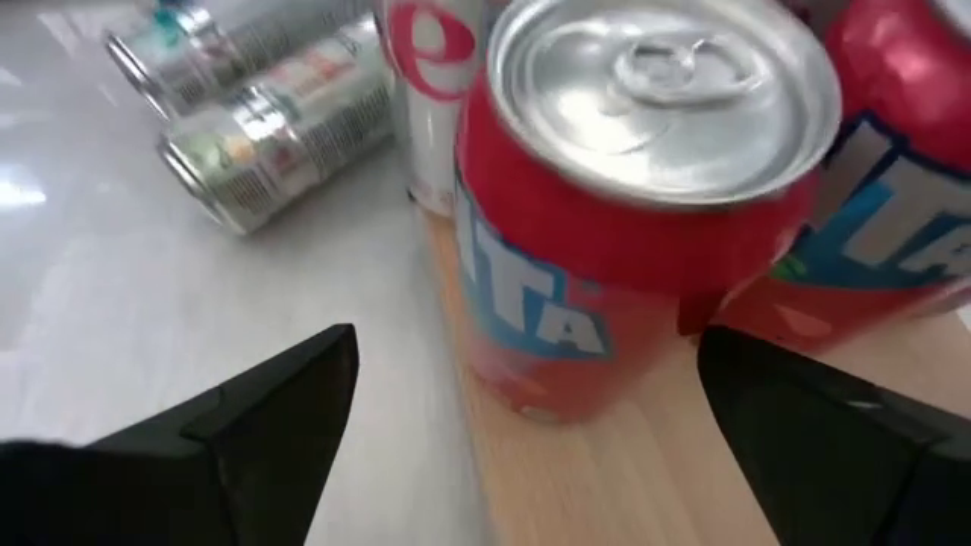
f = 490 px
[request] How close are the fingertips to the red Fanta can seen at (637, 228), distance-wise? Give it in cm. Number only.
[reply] 4.6
